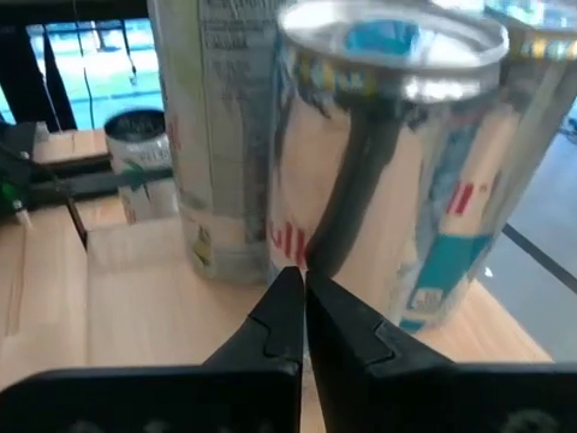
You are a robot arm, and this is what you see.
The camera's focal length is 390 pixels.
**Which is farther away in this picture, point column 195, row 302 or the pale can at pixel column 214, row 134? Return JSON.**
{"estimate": "point column 195, row 302"}

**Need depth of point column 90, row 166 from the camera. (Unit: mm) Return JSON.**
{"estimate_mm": 500}

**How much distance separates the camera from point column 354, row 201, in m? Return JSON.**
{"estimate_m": 0.103}

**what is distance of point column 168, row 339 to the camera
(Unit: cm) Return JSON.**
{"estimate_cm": 17.4}

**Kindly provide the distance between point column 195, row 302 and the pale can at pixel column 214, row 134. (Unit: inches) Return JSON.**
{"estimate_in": 3.5}

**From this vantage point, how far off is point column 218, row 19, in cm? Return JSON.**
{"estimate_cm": 11.6}

